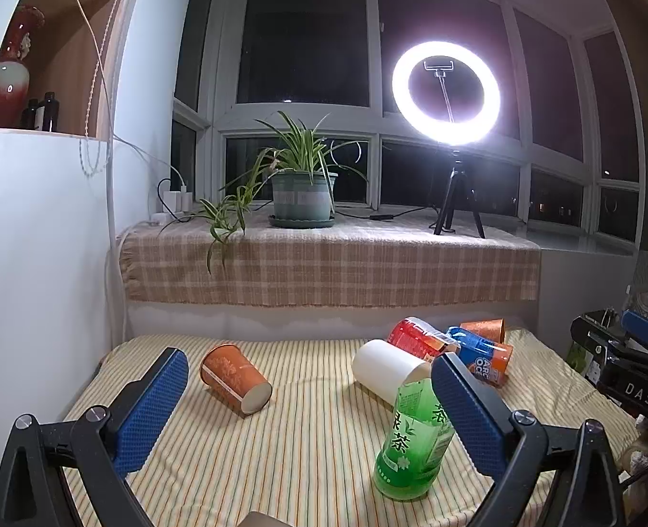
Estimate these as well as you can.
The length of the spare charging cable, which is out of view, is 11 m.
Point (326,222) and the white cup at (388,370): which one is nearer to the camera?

white cup at (388,370)

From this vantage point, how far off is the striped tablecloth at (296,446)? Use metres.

0.293

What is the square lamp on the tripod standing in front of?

The lamp on the tripod is ring-shaped rather than square, and it stands in front of the window.

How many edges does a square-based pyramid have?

A square-based pyramid has eight edges.

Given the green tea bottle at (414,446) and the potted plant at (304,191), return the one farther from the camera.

potted plant

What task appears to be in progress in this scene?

Picking up empty drink containers, apparently.

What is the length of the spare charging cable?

The spare charging cable is 11 m long.

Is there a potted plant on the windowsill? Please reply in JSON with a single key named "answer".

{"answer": "yes"}

